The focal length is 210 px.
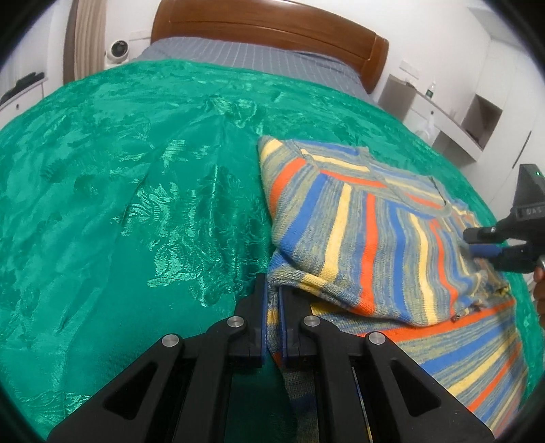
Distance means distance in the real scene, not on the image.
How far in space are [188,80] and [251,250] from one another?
0.432 m

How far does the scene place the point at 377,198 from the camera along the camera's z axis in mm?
171

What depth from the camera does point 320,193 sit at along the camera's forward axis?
0.459ft

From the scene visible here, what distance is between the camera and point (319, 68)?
0.986 meters

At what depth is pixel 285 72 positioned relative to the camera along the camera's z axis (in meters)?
0.850

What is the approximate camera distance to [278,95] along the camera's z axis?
14.66 inches

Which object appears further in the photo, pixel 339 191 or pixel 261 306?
pixel 339 191

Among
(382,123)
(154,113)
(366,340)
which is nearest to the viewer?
(366,340)

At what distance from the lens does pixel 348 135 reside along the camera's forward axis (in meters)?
0.299

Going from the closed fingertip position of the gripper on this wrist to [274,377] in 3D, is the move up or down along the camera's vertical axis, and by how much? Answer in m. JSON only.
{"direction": "down", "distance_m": 0.028}

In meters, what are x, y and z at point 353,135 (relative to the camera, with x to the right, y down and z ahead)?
(0.139, -0.146, 0.305)

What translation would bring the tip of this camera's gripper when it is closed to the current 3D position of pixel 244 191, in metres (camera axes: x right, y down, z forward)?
(-0.016, -0.057, 0.008)

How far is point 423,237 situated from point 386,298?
0.091m

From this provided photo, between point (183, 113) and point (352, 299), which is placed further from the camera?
point (183, 113)

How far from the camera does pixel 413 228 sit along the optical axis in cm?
15.1

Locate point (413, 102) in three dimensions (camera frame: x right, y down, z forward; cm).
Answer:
(104.2, -87.6, 104.7)

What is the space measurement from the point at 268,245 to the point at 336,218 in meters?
0.045

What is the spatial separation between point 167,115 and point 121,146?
8.2 centimetres

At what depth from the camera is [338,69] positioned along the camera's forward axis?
1034 millimetres

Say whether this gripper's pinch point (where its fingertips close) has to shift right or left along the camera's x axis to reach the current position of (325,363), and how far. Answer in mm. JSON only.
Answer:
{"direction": "right", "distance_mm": 18}

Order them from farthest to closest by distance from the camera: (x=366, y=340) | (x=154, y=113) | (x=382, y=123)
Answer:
1. (x=382, y=123)
2. (x=154, y=113)
3. (x=366, y=340)

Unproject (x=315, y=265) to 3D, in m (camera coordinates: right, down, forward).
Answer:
(0.022, 0.019, 0.096)

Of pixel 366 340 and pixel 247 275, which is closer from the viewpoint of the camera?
pixel 366 340

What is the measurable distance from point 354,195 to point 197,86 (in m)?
0.348

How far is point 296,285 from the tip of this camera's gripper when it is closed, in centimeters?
4.0

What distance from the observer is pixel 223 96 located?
0.287 metres

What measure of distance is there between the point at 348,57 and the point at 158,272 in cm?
172.4
